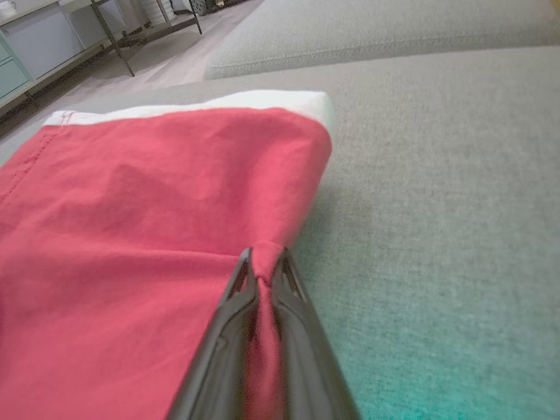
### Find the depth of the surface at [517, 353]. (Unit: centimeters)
The range from the camera to the surface at [517, 353] is 8.6 centimeters.

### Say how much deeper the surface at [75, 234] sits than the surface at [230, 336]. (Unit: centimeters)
The additional distance from the camera to the surface at [75, 234], beyond the surface at [230, 336], is 4.1 centimeters.

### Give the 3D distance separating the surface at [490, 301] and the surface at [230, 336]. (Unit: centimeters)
Going straight from the surface at [490, 301] to the surface at [230, 336] covers 8.8 centimeters.

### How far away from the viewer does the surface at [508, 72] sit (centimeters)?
In this image, the depth of the surface at [508, 72] is roughly 20.3 centimeters.

